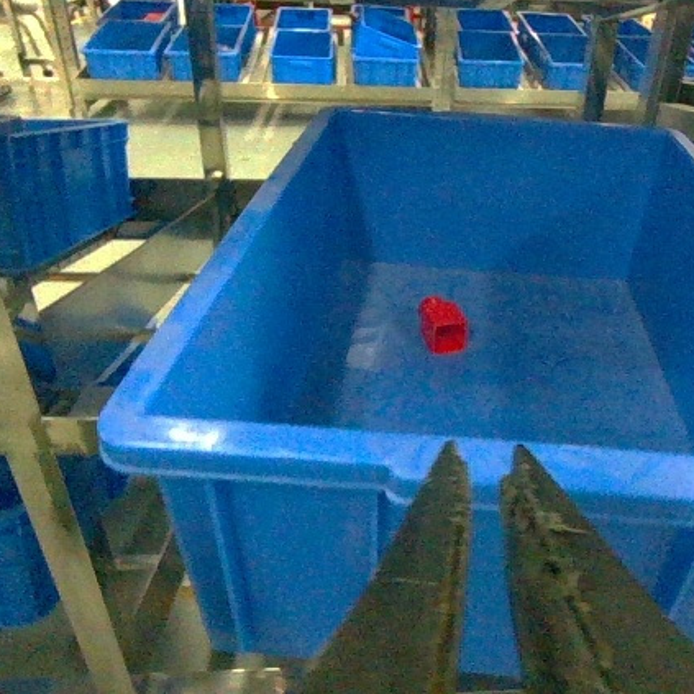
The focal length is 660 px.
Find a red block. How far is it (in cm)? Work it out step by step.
Position in the image: (442, 320)
Endpoints: (442, 299), (442, 353)
Span in the image = 353 - 299 = 54 px
Real span ≈ 5.3 cm
Distance from the camera = focal length · real span / span in the image = 660 · 5.3 / 54 = 64.8 cm
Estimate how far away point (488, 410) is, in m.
0.542
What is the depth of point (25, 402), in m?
0.499
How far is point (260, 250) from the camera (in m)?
0.408
